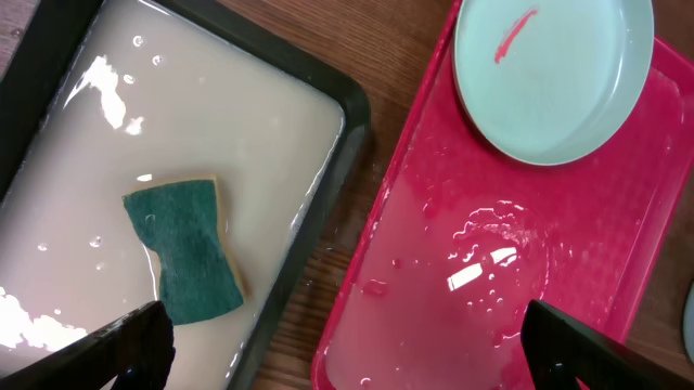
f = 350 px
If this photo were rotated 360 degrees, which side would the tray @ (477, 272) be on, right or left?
right
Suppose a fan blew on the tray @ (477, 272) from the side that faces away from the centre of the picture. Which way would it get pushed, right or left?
left
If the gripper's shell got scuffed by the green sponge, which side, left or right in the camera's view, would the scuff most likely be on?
left
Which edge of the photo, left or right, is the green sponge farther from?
right
